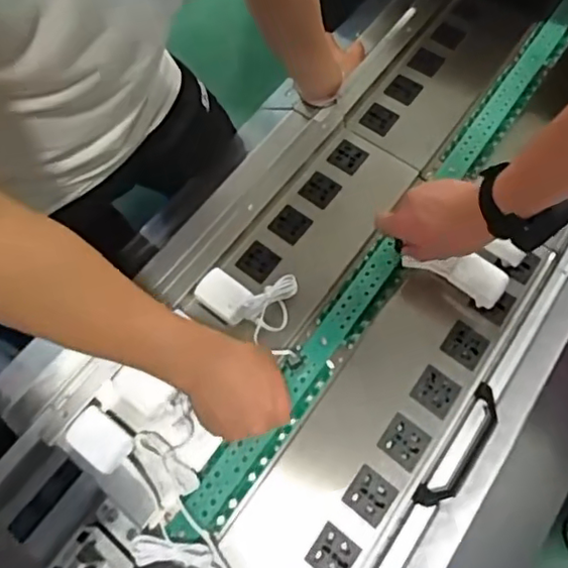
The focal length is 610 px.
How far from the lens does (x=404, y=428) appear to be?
2.197 ft

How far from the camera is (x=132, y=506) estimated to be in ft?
2.251

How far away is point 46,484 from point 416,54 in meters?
0.683

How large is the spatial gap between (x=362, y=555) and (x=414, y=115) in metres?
0.508

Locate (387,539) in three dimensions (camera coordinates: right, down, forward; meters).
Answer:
(0.106, 0.237, 0.650)

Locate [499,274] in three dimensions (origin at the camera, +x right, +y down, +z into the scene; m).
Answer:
(0.240, -0.012, 0.664)

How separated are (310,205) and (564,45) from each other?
0.445m

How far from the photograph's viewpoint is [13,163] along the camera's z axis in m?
0.616

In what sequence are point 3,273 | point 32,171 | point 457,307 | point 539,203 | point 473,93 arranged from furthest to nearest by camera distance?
1. point 473,93
2. point 457,307
3. point 32,171
4. point 539,203
5. point 3,273

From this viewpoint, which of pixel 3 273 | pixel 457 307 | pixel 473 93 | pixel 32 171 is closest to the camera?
pixel 3 273

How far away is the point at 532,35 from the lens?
0.802 metres

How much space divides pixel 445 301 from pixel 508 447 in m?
0.164

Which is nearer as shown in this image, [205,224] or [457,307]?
[457,307]

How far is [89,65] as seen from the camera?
507 millimetres

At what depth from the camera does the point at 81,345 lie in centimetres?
52.1

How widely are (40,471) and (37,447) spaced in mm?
24

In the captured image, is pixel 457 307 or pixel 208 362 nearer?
pixel 208 362

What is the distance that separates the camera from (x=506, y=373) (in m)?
0.690

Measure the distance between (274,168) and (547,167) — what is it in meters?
0.367

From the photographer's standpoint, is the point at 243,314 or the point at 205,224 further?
the point at 205,224

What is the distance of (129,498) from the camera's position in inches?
27.07

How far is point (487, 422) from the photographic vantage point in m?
0.668

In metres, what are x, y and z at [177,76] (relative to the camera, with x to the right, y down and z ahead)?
(-0.137, -0.272, 0.777)
